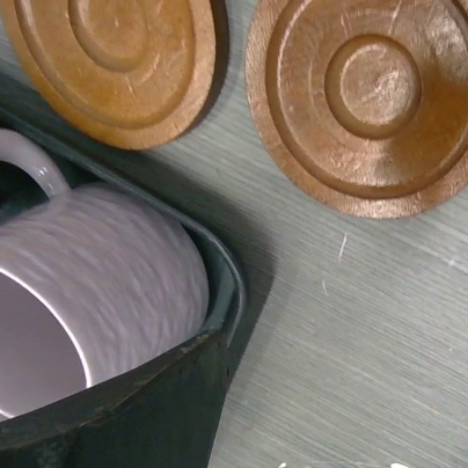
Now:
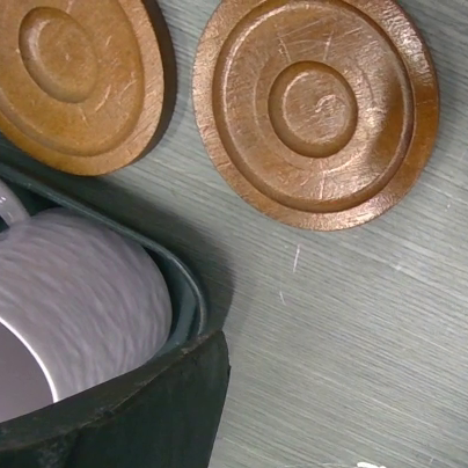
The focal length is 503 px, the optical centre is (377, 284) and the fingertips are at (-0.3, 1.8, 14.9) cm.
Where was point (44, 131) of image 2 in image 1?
[89, 101]
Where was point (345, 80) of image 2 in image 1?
[411, 56]
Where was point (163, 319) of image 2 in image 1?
[200, 303]
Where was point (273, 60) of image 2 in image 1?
[334, 32]
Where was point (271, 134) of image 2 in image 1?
[326, 113]
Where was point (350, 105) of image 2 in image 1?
[414, 83]
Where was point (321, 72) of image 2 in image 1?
[385, 46]
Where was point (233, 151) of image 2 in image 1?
[284, 129]
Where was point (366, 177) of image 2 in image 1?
[425, 163]
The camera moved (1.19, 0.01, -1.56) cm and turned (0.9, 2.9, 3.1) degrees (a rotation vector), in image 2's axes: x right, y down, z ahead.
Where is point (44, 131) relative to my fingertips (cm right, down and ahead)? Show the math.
In image 1: (89, 101)
Lens distortion: small
With the camera's turn undone = (89, 101) rotated by (-0.9, -2.9, -3.1) degrees = (46, 121)
Shift in y = 121 - 131 = -10 px
Pixels from centre = 121 - 284 = -163 px
Depth = (focal length * move down - pixels from centre * move ahead) / shift = (503 * 0.01 - (-163) * (-1.56)) / (-10) = (5.03 - 254.28) / (-10) = -249.25 / (-10) = 24.9 cm
Right of the camera ≈ -16.7 cm
Down from the camera ≈ -7.7 cm
Offset = (right, down, depth) - fingertips = (-16.7, -7.7, 24.9) - (-0.3, 1.8, 14.9) = (-16.4, -9.5, 10.0) cm
If I closed now, would that point be between the fingertips? no
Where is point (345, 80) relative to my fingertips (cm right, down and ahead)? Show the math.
In image 1: (411, 56)
Lens distortion: small
With the camera's turn undone = (411, 56) rotated by (-0.9, -2.9, -3.1) degrees = (373, 65)
Shift in x = 373 - 345 = 28 px
Pixels from centre = 373 - 377 = -4 px
Depth = (focal length * move right - pixels from centre * move ahead) / shift = (503 * 1.19 - (-4) * (-1.56)) / 28 = (598.57 - 6.24) / 28 = 592.33 / 28 = 21.2 cm
Right of the camera = (x - centre x) * depth / focal length = (345 - 377) * 21.2 / 503 = -1.3 cm
Down from the camera = (y - centre y) * depth / focal length = (80 - 284) * 21.2 / 503 = -8.6 cm
Offset = (right, down, depth) - fingertips = (-1.3, -8.6, 21.2) - (-0.3, 1.8, 14.9) = (-1.0, -10.4, 6.3) cm
If I closed now, would that point be between the fingertips? no
